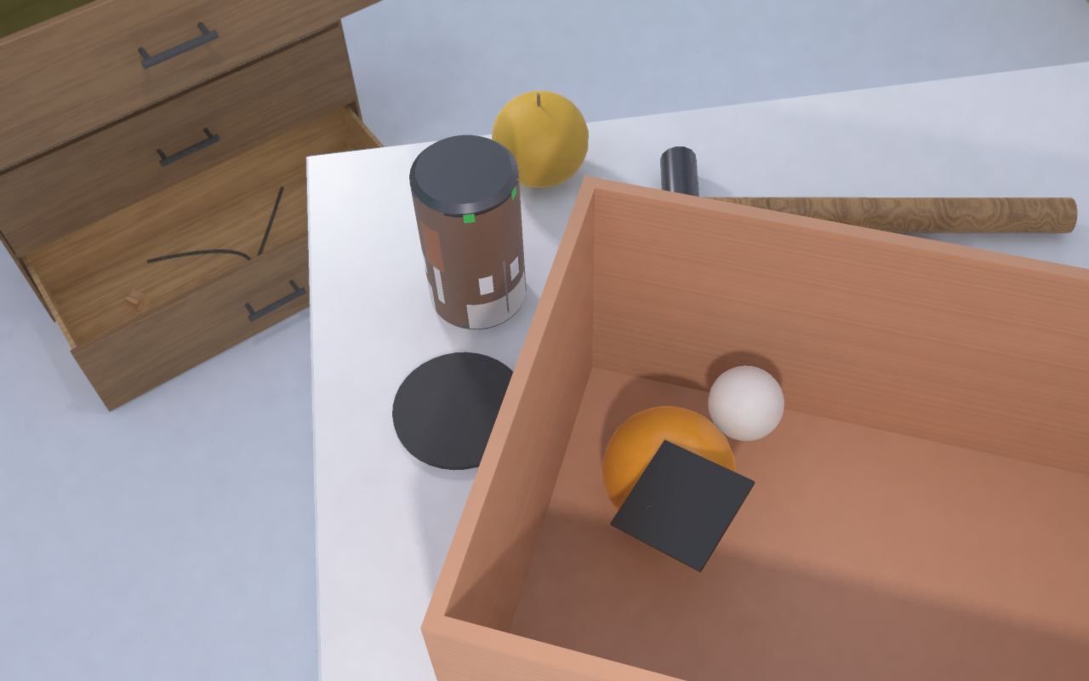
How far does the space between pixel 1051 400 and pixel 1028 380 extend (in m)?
0.02

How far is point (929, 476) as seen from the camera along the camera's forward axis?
660 mm

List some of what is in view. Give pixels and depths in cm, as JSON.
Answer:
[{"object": "tile", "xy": [682, 505], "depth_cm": 56.6}, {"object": "ball", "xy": [746, 403], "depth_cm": 60.2}]

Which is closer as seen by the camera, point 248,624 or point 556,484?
point 556,484

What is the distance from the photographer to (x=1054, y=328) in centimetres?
56.6

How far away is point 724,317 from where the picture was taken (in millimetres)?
635

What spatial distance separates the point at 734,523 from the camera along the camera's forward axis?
0.65 meters

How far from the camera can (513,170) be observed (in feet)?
2.15

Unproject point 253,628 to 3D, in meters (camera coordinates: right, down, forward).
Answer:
(-0.416, 0.411, 1.560)

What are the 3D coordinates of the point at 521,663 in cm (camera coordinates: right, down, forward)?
(-0.9, 13.0, 43.9)

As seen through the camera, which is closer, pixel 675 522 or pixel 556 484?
pixel 675 522

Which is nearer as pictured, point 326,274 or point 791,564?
point 791,564

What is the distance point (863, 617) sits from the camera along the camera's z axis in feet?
2.00

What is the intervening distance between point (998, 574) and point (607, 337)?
26.4cm

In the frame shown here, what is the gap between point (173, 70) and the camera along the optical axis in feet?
4.73

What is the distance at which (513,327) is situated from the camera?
73.8 cm

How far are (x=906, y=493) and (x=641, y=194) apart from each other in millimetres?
249

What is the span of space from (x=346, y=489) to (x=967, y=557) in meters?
0.37
